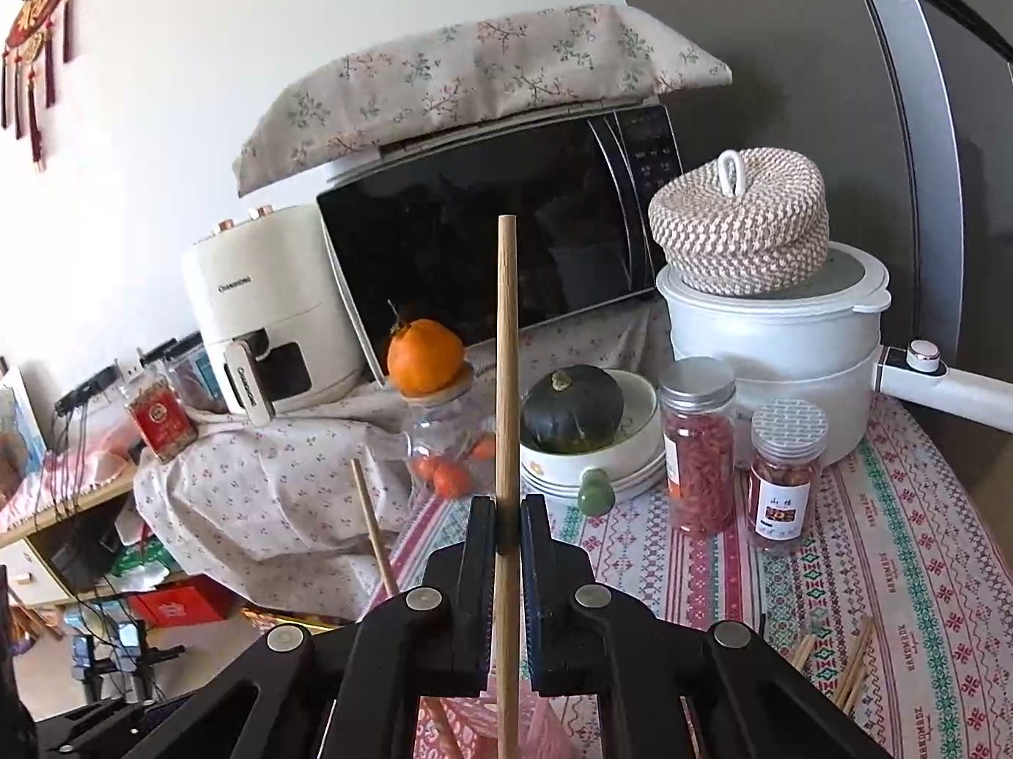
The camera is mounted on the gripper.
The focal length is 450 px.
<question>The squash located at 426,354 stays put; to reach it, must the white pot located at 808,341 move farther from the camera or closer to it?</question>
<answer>Farther.</answer>
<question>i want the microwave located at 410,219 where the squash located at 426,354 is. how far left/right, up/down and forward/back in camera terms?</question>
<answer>Right 0.032 m / down 0.161 m / back 0.045 m.</answer>
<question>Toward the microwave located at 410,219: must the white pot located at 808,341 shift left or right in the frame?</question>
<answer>Left.</answer>
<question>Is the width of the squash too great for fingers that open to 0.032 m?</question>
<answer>Yes.</answer>
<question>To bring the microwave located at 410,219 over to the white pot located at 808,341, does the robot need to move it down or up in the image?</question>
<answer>Down.</answer>
